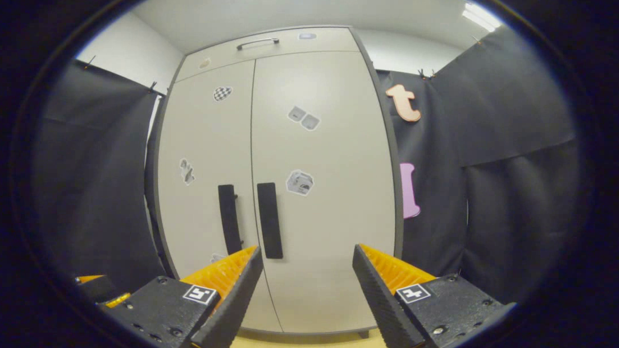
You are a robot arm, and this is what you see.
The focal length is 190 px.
> distance camera the spot at (373,152)
No need to be exact.
I'd say 33 cm.
> Tell me the distance from the viewpoint to the spot at (211,258). No need to be exact.
Looks like 32 cm.
> What is the distance between the camera and the spot at (338,139)? No need to be exact.
Roughly 33 cm.
> the spot at (374,273) further from lens than the spot at (211,78)
no
> camera to the spot at (317,230) distance pls
No need to be exact.
Looks like 32 cm.
> Please determine how far apart the spot at (373,152) and the spot at (185,132) are. No need to be exact.
Estimated: 41 cm.
> From this vantage point, how far off is the spot at (185,132)? No need to be exact.
I'd estimate 34 cm.
